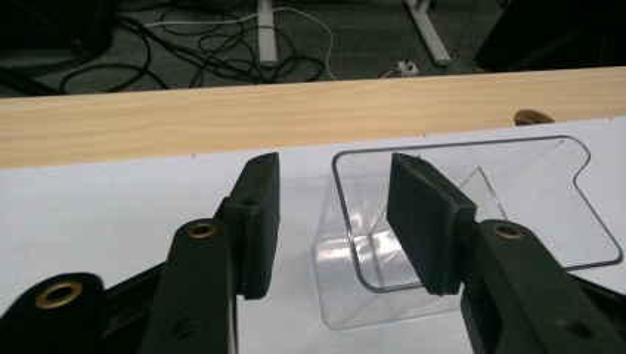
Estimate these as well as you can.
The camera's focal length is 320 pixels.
[request] Which one is more distant from the lens: the point at 87,75 or the point at 217,90?
A. the point at 87,75 B. the point at 217,90
[reply] A. the point at 87,75
[request] Which one is more distant from the lens: the point at 573,39 or the point at 315,207?
A. the point at 315,207 B. the point at 573,39
[reply] B. the point at 573,39
[request] Which one is more distant from the lens: the point at 36,108 or the point at 126,62?
A. the point at 126,62 B. the point at 36,108
[reply] A. the point at 126,62
[request] Guess how far the point at 473,282 is from the lens.
A. 26mm B. 44mm C. 15mm D. 75mm
[reply] D. 75mm
